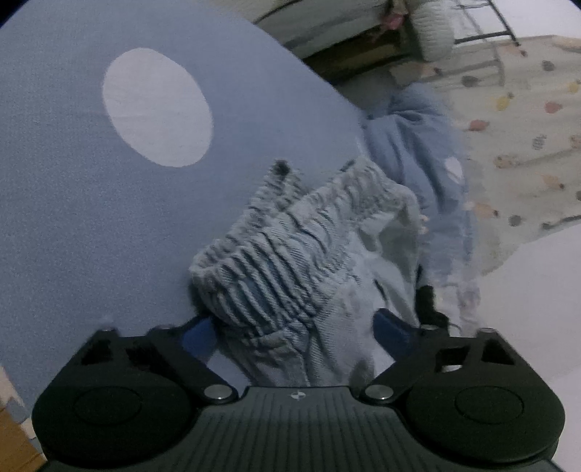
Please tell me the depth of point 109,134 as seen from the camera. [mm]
99mm
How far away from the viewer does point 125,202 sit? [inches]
4.1in
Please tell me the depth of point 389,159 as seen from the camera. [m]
0.697m
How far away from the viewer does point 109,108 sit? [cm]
10.0cm
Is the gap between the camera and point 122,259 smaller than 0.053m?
no
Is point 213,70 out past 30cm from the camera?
no
